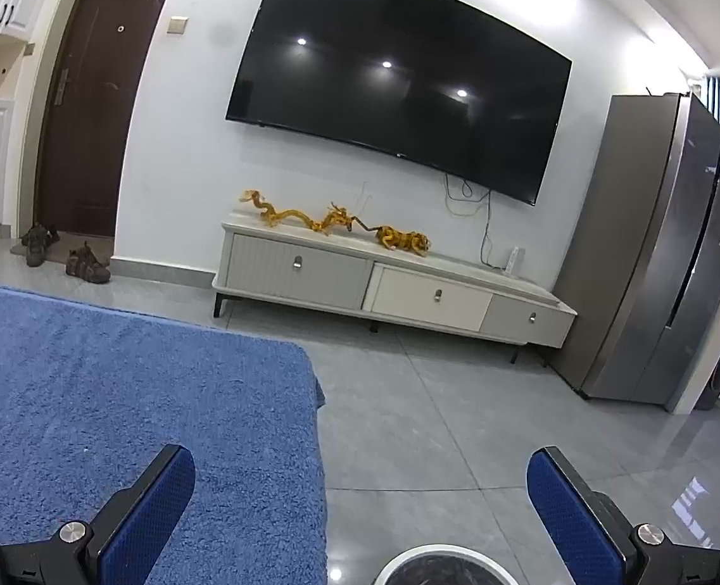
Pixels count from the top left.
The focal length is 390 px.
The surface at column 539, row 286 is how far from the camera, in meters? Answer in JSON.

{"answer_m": 2.077}

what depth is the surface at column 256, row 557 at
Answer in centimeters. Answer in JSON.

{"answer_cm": 23.1}

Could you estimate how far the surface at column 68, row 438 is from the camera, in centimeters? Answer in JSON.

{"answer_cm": 26.6}

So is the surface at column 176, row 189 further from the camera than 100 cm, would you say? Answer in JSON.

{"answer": true}

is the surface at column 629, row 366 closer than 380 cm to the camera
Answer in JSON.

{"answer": true}

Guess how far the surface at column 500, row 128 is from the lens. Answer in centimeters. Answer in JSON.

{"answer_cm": 169.2}

